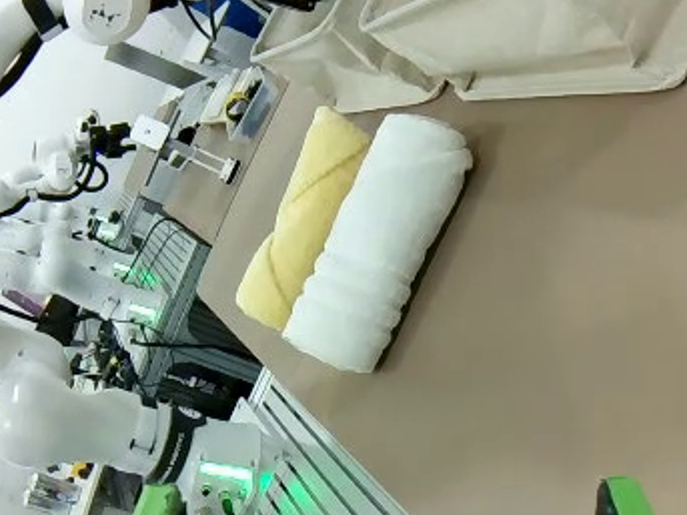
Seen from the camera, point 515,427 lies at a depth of 42 cm.
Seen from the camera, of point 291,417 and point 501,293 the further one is point 291,417.
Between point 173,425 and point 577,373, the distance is 74 cm.
